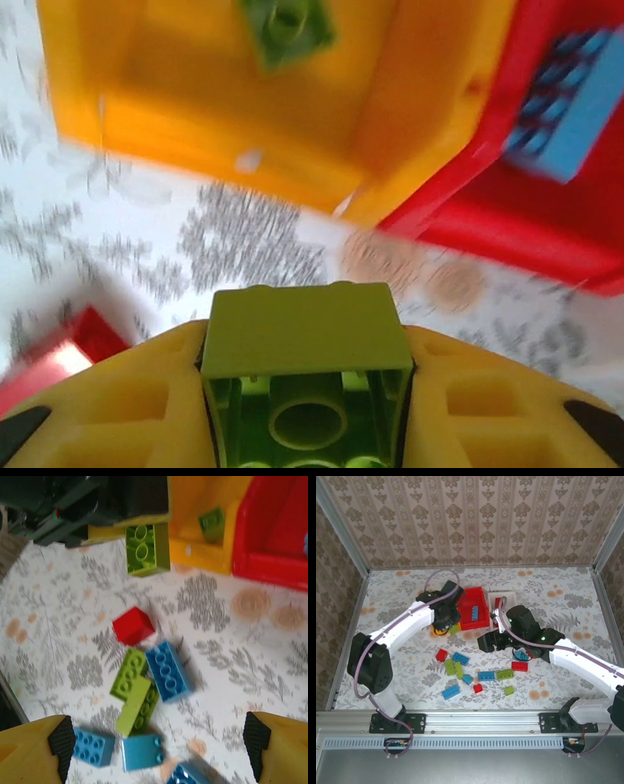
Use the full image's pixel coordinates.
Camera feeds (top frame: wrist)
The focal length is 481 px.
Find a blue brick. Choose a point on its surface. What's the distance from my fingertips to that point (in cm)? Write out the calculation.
Where the fingertips would meet: at (306, 351), depth ~ 9.4 cm
Blue brick: at (574, 101), depth ~ 19.5 cm
Ahead = object depth - fingertip depth = 19.5 - 9.4 = 10.1 cm
Right of the fingertips ~ 11.2 cm
Down from the fingertips ~ -6.5 cm
Distance = sqrt(ahead**2 + right**2 + down**2) = sqrt(10.1**2 + 11.2**2 + (-6.5)**2) = 16.4 cm
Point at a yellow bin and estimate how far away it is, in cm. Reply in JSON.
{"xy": [219, 138], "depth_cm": 16.0}
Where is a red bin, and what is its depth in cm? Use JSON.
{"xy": [514, 224], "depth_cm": 18.6}
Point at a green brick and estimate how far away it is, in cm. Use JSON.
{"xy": [303, 333], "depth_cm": 7.6}
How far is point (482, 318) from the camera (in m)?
0.240
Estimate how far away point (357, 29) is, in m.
0.204
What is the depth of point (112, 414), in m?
0.064
